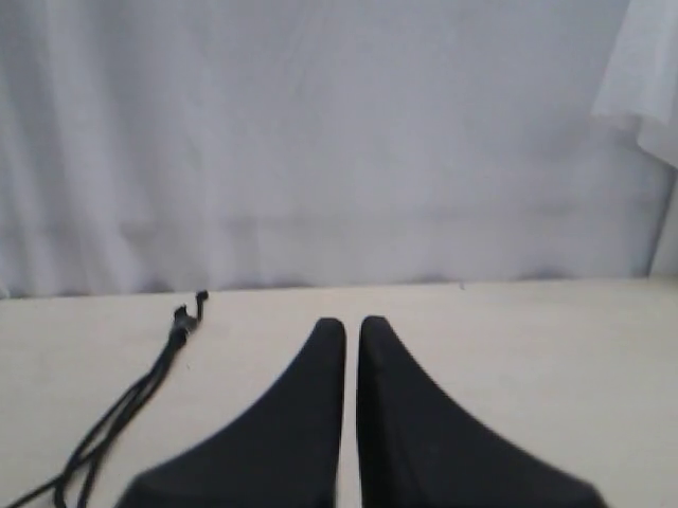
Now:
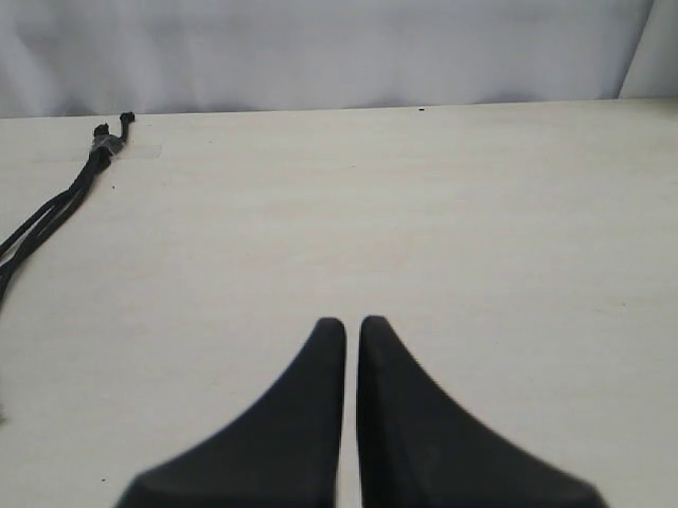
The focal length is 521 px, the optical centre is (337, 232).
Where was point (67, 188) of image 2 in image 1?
[149, 370]
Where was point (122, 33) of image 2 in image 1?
[204, 226]
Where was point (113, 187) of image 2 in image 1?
[189, 367]
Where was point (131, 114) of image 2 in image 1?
[206, 293]
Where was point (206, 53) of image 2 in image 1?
[272, 241]
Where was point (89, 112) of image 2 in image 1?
[170, 289]
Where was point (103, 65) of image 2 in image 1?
[186, 251]
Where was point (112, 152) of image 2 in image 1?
[188, 331]
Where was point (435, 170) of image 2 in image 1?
[476, 353]
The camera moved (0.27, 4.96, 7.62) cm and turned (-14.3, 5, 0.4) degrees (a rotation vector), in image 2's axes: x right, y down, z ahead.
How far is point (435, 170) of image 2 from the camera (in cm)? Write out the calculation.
Match in image 1: (476, 353)
Lens distortion: small
Corrected for the turn = (476, 353) rotated by (14.3, -5, -0.4) degrees = (426, 219)
Shift in y = 219 − 170 = 49 px
Pixels from centre = 219 − 232 = -13 px
Depth = (focal length × move down − pixels from centre × move ahead) / shift = (521 × 4.96 − (-13) × 7.62) / 49 = (2584.16 − (-99.06)) / 49 = 2683.22 / 49 = 54.8 cm
